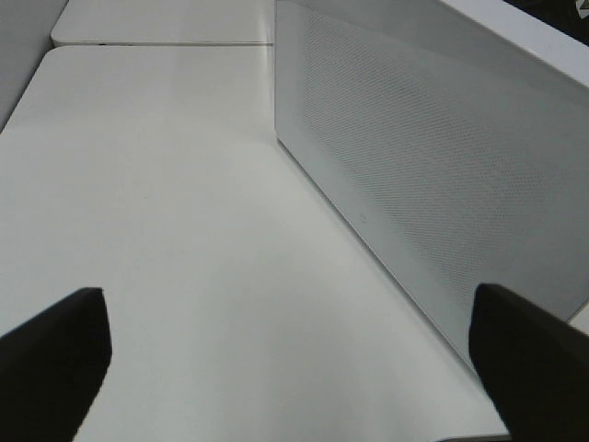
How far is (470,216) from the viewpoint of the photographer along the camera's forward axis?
294 mm

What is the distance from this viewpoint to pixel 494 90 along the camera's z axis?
0.797 feet

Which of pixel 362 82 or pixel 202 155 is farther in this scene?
pixel 202 155

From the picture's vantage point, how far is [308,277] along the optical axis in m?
0.420

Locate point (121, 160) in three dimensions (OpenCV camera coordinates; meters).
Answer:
(-0.196, -0.046, 0.523)

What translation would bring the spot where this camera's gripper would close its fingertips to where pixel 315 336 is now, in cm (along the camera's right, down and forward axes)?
(1.9, 8.2, 26.1)

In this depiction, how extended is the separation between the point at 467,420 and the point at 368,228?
17.3 centimetres

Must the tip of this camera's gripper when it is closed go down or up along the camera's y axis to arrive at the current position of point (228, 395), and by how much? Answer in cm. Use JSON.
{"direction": "down", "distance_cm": 11.7}

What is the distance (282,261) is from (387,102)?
183 mm

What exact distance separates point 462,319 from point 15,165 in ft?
1.609

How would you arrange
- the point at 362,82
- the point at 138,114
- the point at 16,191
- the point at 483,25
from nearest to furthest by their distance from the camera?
the point at 483,25 → the point at 362,82 → the point at 16,191 → the point at 138,114

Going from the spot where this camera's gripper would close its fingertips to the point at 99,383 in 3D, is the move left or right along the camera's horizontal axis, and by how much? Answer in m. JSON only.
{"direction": "left", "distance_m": 0.048}

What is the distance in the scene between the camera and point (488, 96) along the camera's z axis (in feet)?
0.813

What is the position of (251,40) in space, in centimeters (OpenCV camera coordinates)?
(-6.3, -24.6, 69.9)

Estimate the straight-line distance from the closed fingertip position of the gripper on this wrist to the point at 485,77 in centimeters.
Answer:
18.9

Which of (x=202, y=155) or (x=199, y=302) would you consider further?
(x=202, y=155)

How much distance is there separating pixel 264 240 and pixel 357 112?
15.8 cm

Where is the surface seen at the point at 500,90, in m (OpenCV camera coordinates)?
(0.109, -0.058, 0.240)

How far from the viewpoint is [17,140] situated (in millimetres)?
546

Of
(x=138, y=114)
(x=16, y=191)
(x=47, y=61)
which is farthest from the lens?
(x=47, y=61)

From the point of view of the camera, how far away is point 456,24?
0.250 metres

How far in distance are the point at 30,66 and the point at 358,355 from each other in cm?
58.6

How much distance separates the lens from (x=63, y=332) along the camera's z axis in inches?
3.83

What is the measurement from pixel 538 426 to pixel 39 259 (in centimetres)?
44.6

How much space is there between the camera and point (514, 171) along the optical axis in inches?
9.87

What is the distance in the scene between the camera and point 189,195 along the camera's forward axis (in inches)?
19.16

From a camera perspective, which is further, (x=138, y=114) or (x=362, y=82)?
(x=138, y=114)
